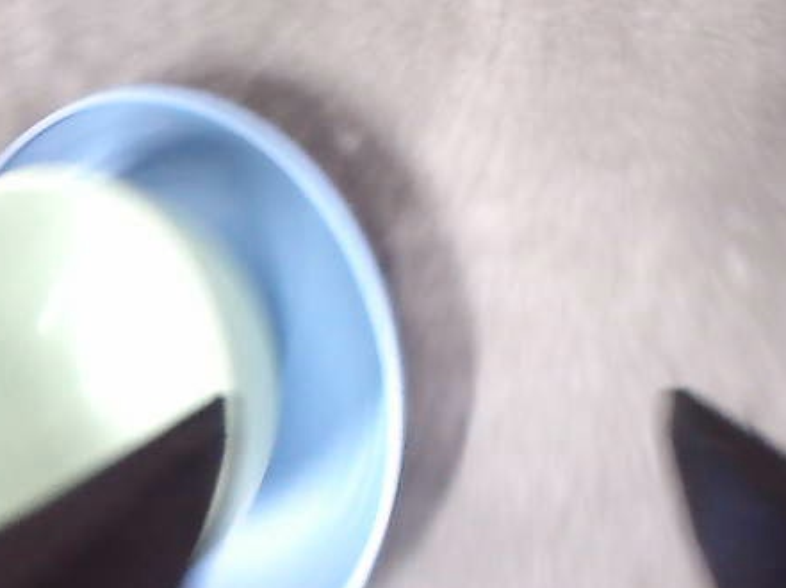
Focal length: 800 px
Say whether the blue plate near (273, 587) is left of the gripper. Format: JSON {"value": true}
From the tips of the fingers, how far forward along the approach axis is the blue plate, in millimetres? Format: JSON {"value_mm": 96}
